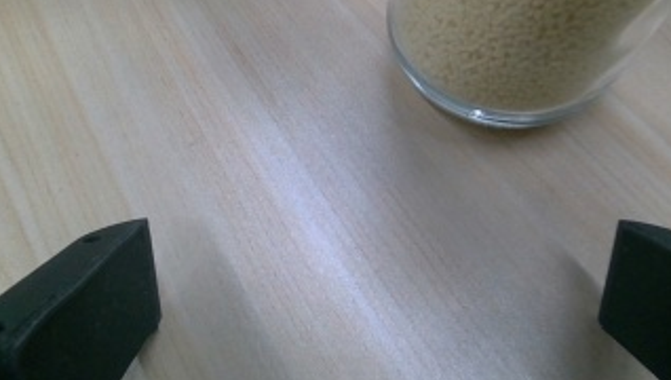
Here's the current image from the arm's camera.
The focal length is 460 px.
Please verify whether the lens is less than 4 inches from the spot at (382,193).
nope
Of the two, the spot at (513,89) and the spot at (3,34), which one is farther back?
the spot at (3,34)
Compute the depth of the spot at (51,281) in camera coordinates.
~3.0 inches
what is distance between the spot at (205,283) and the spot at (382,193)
~2.6 inches
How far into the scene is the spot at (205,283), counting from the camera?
~5.6 inches
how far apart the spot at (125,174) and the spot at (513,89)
~5.4 inches
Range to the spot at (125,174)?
~6.4 inches
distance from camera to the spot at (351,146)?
~6.7 inches
